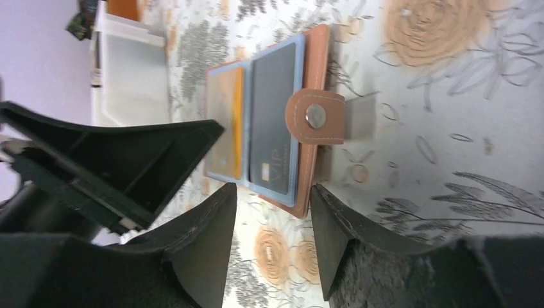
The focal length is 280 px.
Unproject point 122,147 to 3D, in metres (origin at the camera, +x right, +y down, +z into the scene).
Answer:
(-0.096, -0.006, 0.174)

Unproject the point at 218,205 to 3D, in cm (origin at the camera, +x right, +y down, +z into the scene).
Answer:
(-2.2, 1.9, 10.8)

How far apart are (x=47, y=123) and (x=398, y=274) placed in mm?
184

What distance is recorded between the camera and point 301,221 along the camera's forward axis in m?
0.18

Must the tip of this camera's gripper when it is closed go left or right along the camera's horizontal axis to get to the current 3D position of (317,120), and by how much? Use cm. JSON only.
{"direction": "right", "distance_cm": 2.2}

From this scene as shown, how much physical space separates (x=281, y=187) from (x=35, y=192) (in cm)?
15.6

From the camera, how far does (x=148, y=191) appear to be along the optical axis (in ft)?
0.59

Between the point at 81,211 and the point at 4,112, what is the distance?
0.219ft

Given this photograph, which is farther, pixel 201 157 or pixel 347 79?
pixel 201 157

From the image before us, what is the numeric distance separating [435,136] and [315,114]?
0.05 m

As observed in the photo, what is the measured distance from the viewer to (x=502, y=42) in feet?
0.32

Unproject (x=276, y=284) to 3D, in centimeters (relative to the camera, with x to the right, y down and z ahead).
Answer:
(0.1, 9.0, 19.6)

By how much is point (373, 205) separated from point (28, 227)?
20.4 cm

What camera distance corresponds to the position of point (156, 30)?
376 mm

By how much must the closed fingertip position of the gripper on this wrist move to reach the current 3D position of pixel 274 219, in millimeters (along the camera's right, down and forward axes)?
(0, 26, 48)

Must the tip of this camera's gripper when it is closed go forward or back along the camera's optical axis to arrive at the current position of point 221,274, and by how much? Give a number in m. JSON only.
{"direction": "back", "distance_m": 0.042}

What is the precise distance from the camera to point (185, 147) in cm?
19.1

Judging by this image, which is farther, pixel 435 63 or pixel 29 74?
pixel 29 74

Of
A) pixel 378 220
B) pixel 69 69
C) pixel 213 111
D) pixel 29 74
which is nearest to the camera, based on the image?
pixel 378 220

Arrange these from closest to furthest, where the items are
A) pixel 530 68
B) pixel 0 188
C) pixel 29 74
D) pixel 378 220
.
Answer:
1. pixel 530 68
2. pixel 378 220
3. pixel 0 188
4. pixel 29 74

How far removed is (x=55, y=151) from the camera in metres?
0.15

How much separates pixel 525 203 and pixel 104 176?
0.669ft

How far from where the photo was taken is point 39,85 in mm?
626

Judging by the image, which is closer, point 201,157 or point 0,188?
point 201,157

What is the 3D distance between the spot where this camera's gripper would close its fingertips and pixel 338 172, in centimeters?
3.7

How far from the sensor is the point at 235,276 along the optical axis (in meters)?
0.24

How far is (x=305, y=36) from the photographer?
0.506ft
